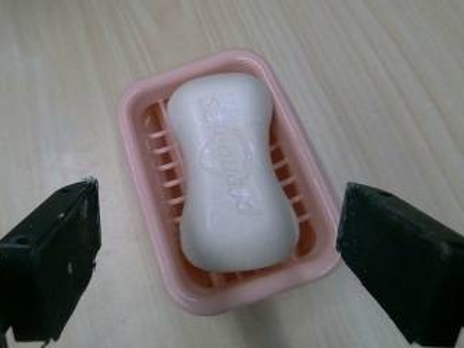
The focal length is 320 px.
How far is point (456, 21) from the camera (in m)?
0.187
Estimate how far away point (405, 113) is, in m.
0.176
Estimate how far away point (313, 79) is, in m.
0.188
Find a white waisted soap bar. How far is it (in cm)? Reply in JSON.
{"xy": [238, 224], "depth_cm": 12.6}
